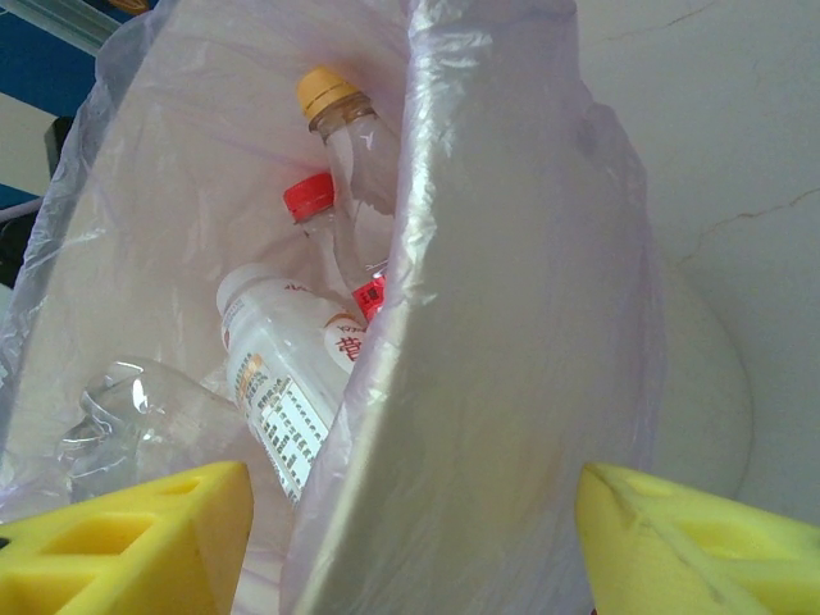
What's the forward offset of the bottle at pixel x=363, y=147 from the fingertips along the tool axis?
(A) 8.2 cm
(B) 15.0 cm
B
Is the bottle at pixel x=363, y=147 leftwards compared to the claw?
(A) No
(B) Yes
B
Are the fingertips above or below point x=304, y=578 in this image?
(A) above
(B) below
A
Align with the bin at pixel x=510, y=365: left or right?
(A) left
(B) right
B
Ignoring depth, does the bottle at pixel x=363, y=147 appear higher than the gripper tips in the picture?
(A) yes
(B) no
A
